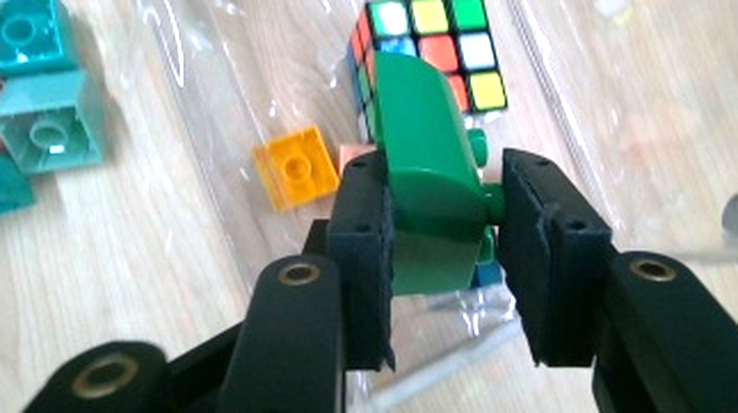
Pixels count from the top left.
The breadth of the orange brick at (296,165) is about 3.3 centimeters.
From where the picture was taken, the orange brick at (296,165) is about 22.9 centimeters away.
